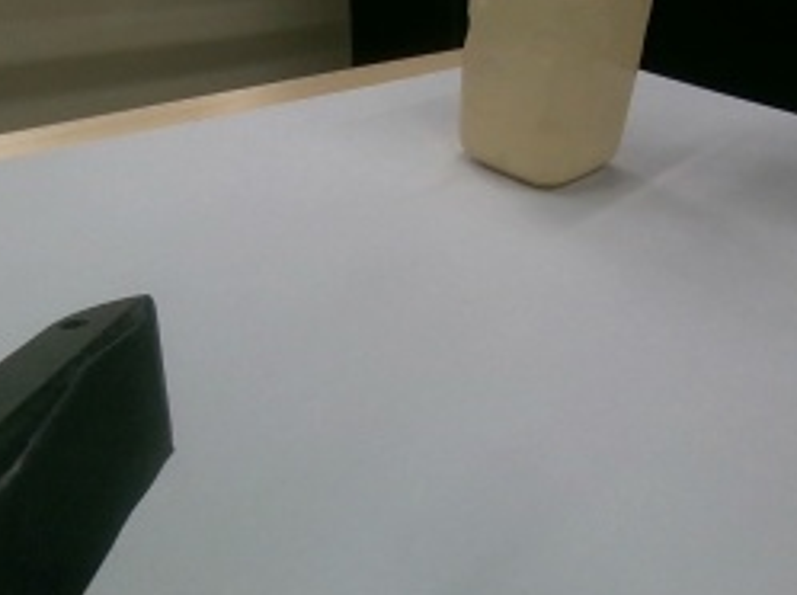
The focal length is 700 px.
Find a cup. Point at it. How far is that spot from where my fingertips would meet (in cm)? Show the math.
Where the fingertips would meet: at (486, 315), depth ≈ 11.2 cm
Cup: at (552, 75), depth ≈ 36.3 cm
Forward = object depth - fingertip depth = 36.3 - 11.2 = 25.1 cm
Right of the fingertips ≈ 5.8 cm
Down from the fingertips ≈ -11.1 cm
Total distance = sqrt(forward^2 + right^2 + down^2) = sqrt(25.1^2 + 5.8^2 + (-11.1)^2) = 28.1 cm
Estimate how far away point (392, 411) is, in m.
0.24
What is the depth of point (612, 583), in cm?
18.6
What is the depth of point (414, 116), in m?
0.49
